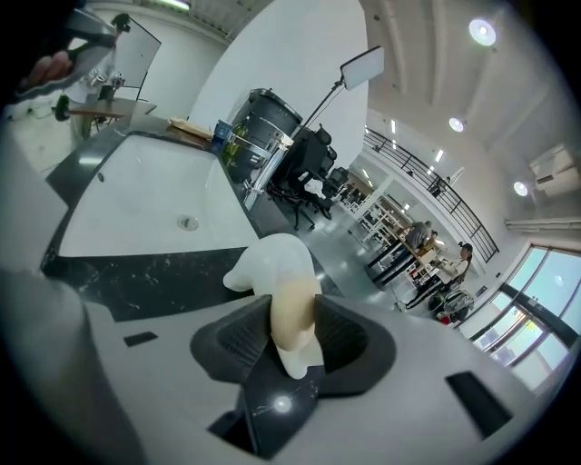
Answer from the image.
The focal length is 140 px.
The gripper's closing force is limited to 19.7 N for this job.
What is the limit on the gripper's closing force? The closing force is limited to 19.7 N.
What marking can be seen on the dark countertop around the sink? The dark countertop has pale, marble-like veins and flecks.
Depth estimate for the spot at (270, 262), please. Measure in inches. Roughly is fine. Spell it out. Five inches
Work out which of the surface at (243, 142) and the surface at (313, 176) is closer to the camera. The surface at (243, 142)
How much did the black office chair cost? I can't tell what the chair cost from a photo.
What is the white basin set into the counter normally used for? It is a sink, normally used for washing things and draining water away.
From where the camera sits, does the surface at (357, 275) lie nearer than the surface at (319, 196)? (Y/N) N
